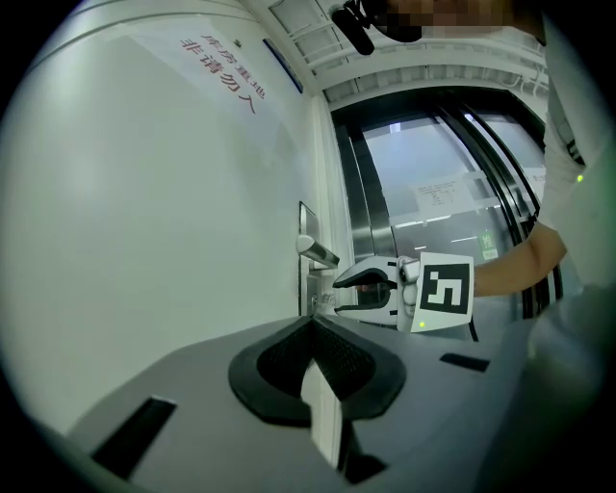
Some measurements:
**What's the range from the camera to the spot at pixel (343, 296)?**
13.2 inches

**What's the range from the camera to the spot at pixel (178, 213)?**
3.8 inches

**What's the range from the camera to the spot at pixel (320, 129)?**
19.5 inches

